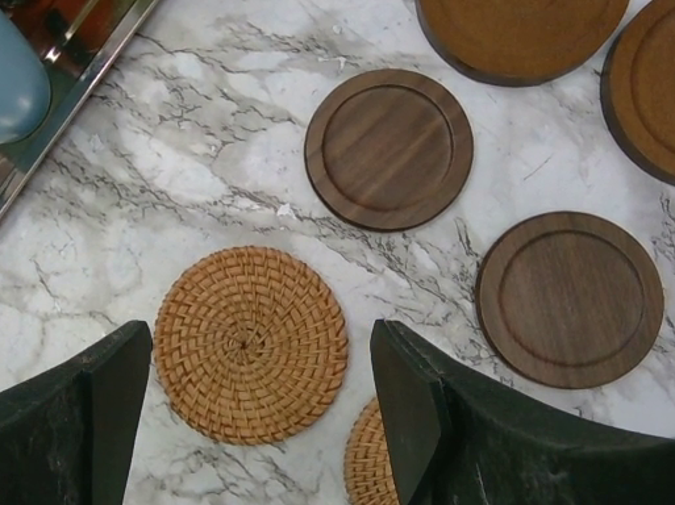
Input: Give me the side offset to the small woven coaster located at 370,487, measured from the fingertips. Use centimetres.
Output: right 5.1
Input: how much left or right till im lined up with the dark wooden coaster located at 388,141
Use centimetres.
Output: right 6.6
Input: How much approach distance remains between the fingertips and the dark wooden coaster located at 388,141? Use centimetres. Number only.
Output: 14.8
